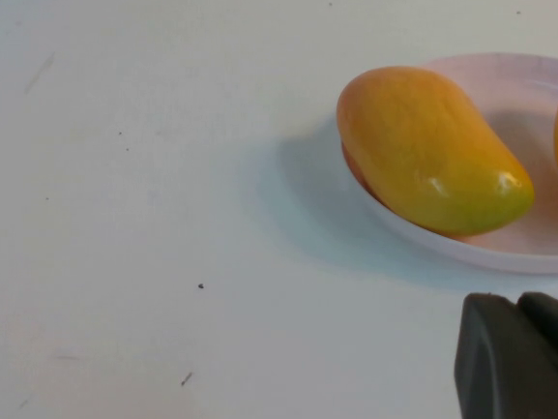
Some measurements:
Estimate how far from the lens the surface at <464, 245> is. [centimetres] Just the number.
27
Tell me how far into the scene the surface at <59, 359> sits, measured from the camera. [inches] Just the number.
10
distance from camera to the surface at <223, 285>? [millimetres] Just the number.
288
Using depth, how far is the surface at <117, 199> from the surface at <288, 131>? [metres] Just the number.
0.12
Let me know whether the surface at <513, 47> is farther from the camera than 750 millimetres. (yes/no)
No
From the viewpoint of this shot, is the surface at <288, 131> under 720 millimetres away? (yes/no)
Yes
